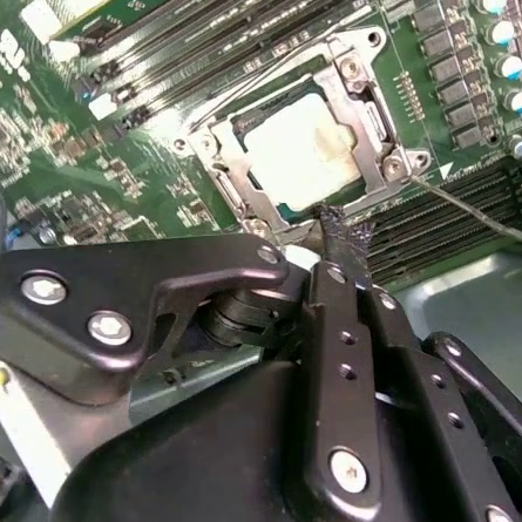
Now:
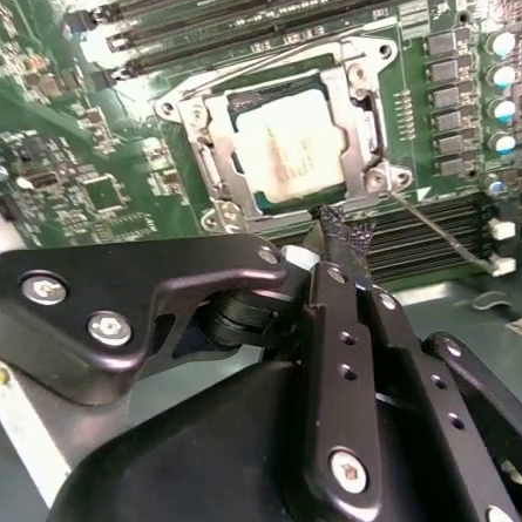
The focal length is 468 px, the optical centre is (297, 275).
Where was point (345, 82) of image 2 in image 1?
[339, 79]
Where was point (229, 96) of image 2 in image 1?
[232, 119]
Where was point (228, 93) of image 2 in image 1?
[231, 116]
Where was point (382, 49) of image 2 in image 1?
[371, 38]
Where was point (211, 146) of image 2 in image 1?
[227, 169]
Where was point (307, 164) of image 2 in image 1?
[321, 167]
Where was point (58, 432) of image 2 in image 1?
on the gripper
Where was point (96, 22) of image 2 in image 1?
[98, 82]
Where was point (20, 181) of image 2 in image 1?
[66, 238]
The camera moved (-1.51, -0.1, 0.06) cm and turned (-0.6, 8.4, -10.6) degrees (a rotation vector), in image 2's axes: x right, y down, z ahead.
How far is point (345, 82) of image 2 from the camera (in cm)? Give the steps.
Match in image 1: (339, 79)
Lens distortion: small
With the camera's turn undone = (339, 79) rotated by (0.6, -8.4, 10.6) degrees = (306, 80)
Parallax in x = 306 - 345 = -39 px
Pixels from centre = 306 - 297 = 9 px
Depth = (focal length * move right - pixels from centre * move ahead) / parallax = (468 * (-1.51) - 9 * 0.06) / (-39) = (-706.68 - 0.54) / (-39) = -707.22 / (-39) = 18.1 cm
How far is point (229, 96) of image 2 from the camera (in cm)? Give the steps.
Match in image 1: (232, 119)
Lens distortion: small
With the camera's turn undone = (232, 119) rotated by (0.6, -8.4, 10.6) degrees = (192, 93)
Parallax in x = 192 - 229 = -37 px
Pixels from centre = 192 - 297 = -105 px
Depth = (focal length * move right - pixels from centre * move ahead) / parallax = (468 * (-1.51) - (-105) * 0.06) / (-37) = (-706.68 - (-6.3)) / (-37) = -700.38 / (-37) = 18.9 cm
